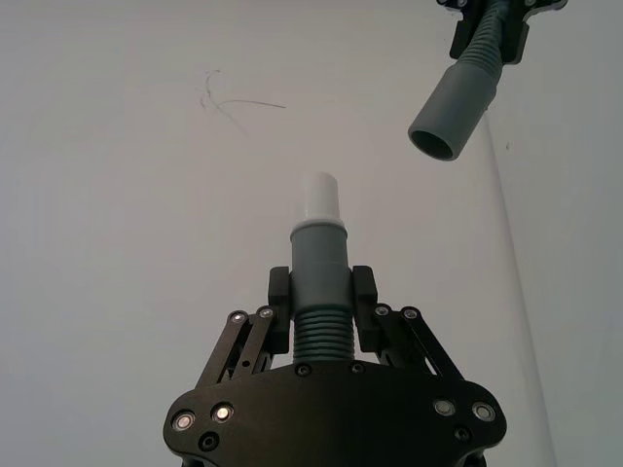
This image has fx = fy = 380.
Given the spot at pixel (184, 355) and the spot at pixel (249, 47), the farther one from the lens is the spot at pixel (249, 47).
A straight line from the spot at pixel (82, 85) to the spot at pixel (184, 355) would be 42.6 cm long.
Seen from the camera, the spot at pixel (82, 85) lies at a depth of 55.7 cm.
